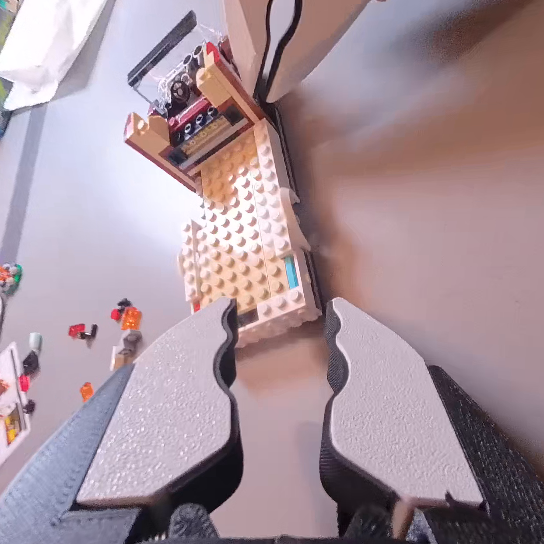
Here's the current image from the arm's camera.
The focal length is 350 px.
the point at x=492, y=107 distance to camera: 15.3 centimeters.
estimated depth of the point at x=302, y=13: 15.7 centimeters.
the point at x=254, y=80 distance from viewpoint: 17.7 centimeters.
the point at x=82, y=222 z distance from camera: 32.7 centimeters.
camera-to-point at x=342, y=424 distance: 7.2 centimeters.
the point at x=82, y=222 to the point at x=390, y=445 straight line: 33.1 centimeters.
